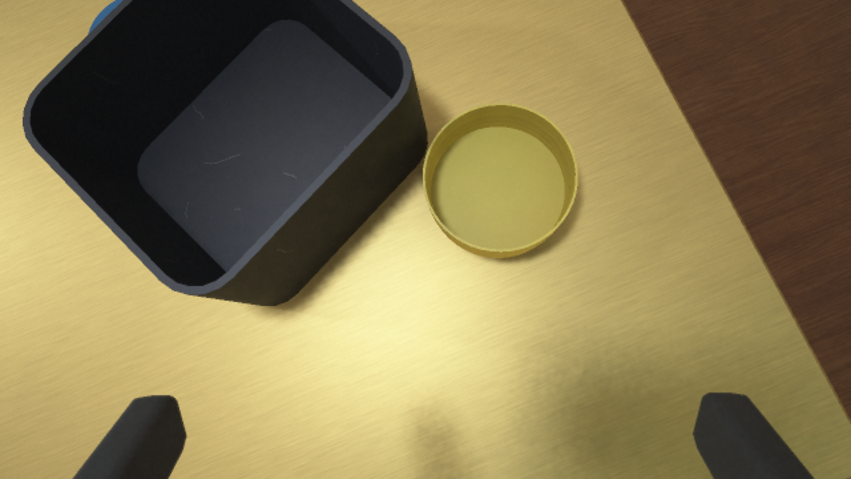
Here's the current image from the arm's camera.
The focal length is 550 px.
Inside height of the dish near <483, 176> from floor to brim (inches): 0.9
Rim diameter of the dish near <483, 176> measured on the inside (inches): 2.5
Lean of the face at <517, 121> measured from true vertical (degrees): 3
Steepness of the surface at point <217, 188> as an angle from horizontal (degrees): 0
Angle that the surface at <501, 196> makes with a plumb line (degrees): 90
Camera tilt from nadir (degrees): 11
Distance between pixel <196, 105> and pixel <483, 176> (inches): 5.9
